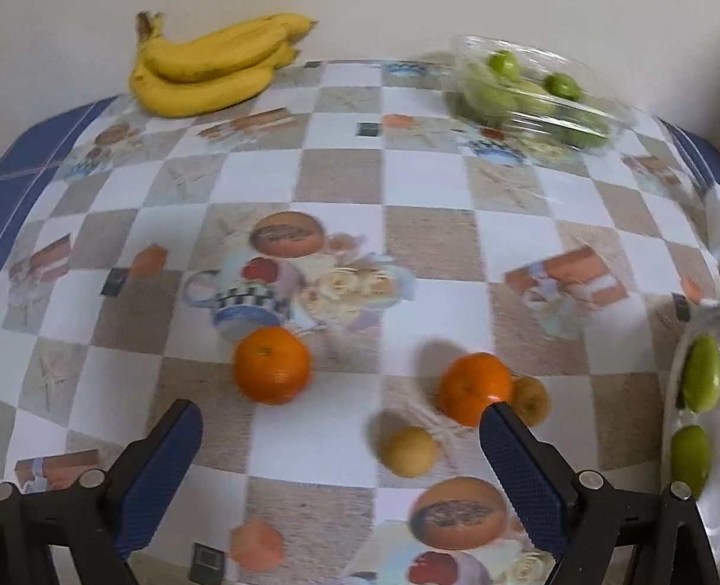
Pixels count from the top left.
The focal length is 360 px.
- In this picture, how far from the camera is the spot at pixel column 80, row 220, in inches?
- about 10 inches
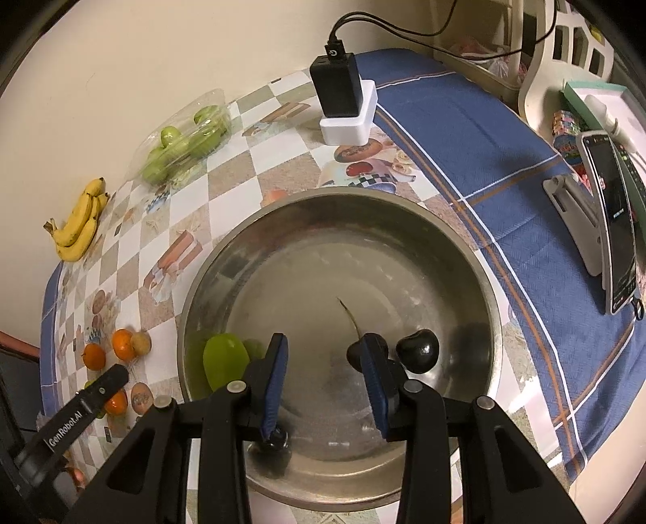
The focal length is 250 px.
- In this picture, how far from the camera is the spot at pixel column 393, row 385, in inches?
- about 3 inches
